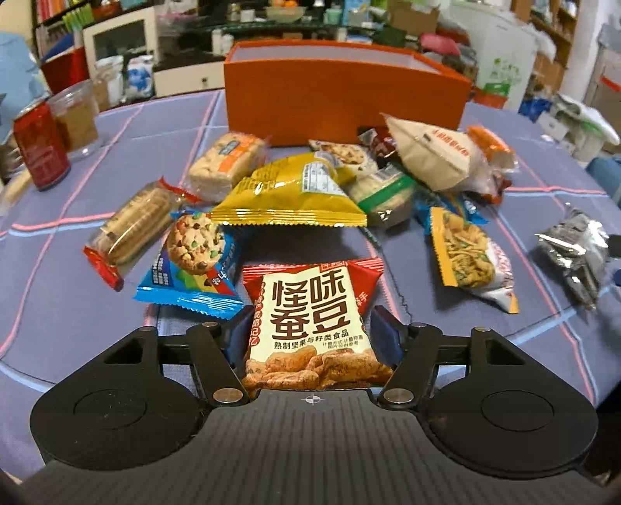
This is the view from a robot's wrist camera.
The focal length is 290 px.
**The open orange box seen at (342, 101) and the yellow packet seen at (287, 194): which is further from the camera?**
open orange box

**Please estimate how far the open orange box seen at (342, 101) lies from pixel (193, 240). (Unit: mm) Just the number.**
210

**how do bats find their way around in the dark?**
Many bats use echolocation, making calls and listening for the echoes.

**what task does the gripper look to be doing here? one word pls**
Grasping

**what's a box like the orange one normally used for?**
It's normally used for storing or carrying things.

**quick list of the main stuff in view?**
A black gripper, assorted wrapped snacks, an orange box, a red can, a clear jar and a patterned tablecloth.

**depth from camera for the blue cookie packet seen at (190, 264)
(Unit: mm) Just the number.**
163

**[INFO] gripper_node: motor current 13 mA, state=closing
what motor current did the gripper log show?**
13 mA

**Determine the additional camera distance of pixel (208, 80) over the biscuit roll seen at (132, 225). (Unit: mm) Just the number.**
1067

